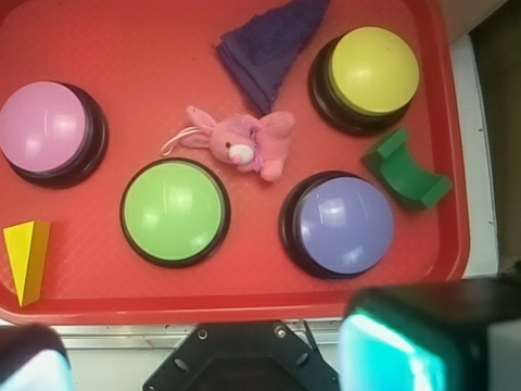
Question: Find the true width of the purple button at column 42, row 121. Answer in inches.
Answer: 2.9 inches

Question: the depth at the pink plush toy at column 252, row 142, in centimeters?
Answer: 27.8 centimeters

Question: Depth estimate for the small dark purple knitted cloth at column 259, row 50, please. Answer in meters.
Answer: 0.291 meters

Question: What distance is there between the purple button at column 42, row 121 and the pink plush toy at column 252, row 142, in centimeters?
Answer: 16.5 centimeters

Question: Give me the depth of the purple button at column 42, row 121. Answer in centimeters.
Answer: 27.7 centimeters

